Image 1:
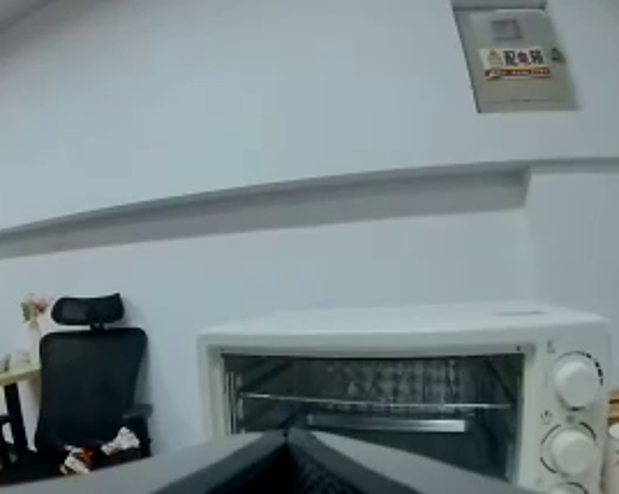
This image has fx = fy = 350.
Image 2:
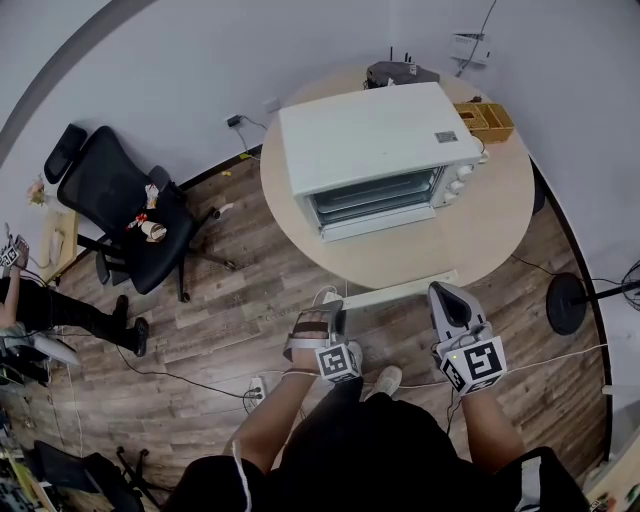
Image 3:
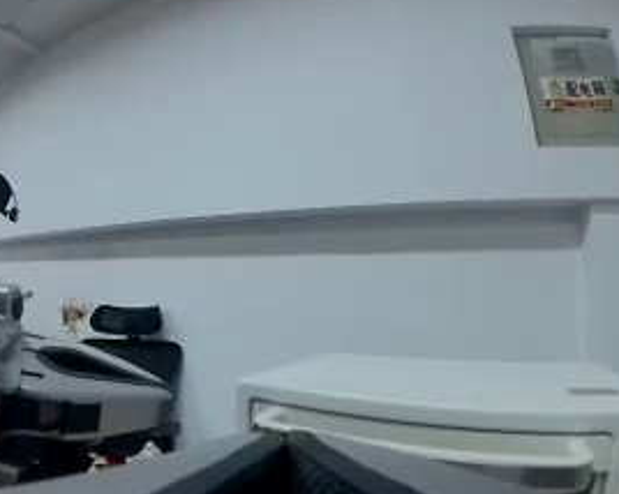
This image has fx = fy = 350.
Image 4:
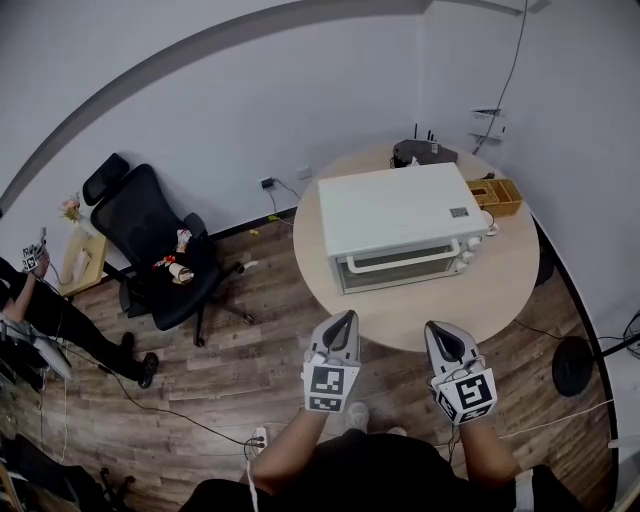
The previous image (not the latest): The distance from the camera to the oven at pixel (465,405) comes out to 0.3 meters.
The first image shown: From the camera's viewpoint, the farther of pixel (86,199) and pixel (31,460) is pixel (86,199).
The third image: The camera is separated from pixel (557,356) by 1.1 meters.
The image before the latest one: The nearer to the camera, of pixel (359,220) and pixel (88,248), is pixel (359,220).
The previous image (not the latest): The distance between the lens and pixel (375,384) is 0.4 meters.
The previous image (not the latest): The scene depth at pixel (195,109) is 1.6 meters.
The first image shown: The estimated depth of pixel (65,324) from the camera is 1.4 meters.
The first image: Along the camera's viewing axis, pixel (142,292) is 1.6 meters out.
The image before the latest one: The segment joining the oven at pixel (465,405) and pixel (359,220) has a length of 1.2 meters.
